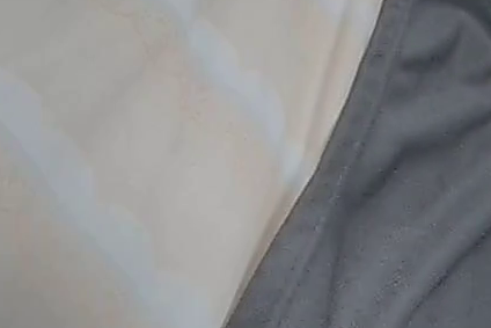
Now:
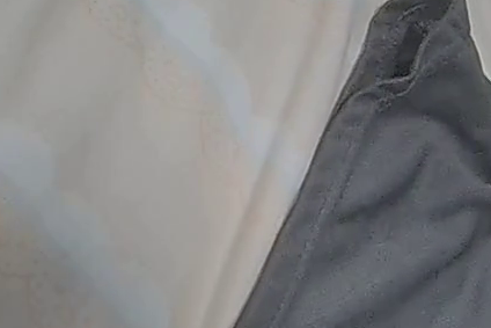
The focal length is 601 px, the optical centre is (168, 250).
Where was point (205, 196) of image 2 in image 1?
[302, 37]
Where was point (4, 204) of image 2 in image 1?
[160, 23]
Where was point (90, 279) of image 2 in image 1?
[226, 85]
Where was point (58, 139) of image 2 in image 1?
out of view
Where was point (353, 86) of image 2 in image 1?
out of view
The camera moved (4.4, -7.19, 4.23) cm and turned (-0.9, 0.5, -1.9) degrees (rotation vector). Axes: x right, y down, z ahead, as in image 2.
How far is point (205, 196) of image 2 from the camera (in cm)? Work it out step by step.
In image 1: (302, 37)
Lens distortion: too large to triangulate
Depth ~ 19.4 cm
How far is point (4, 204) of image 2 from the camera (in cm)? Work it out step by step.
In image 1: (160, 23)
Lens distortion: too large to triangulate
Depth ~ 16.4 cm
